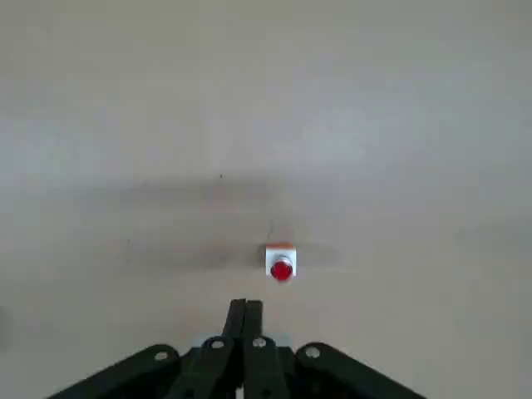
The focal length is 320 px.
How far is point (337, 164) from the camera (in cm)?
41.6
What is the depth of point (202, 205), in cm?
42.6
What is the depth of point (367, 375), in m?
0.090
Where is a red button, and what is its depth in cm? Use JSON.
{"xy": [281, 270], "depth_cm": 35.8}
